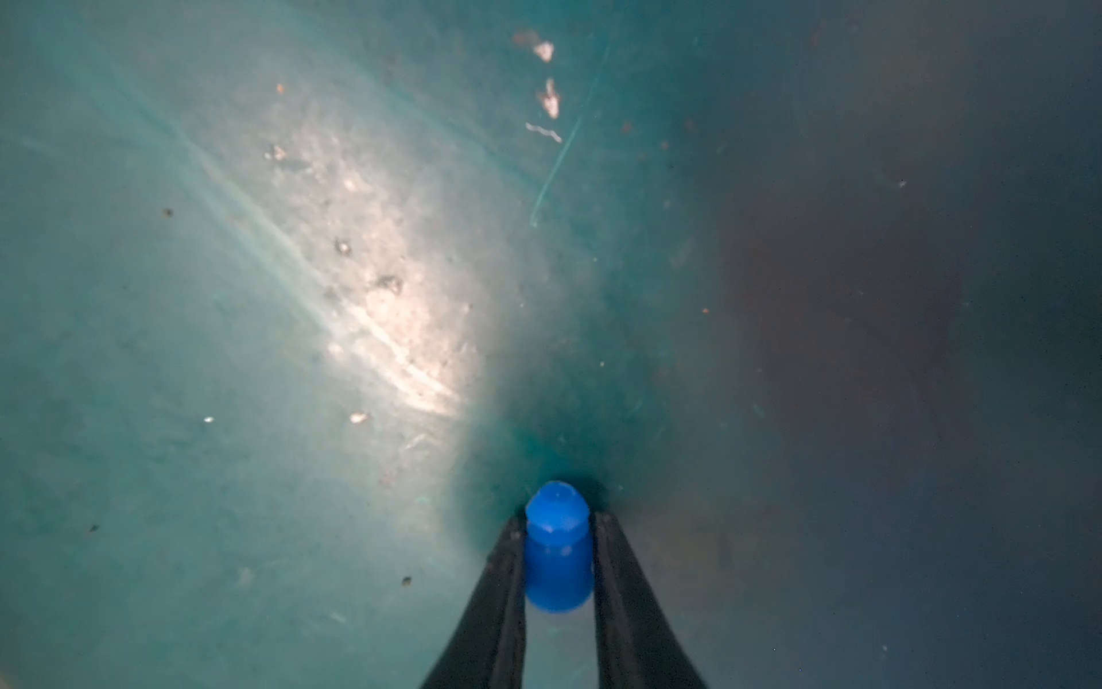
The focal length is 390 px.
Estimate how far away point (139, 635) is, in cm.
10.3
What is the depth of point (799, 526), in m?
0.096
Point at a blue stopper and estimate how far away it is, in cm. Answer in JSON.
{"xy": [560, 541], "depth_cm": 8.2}
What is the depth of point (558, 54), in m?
0.076
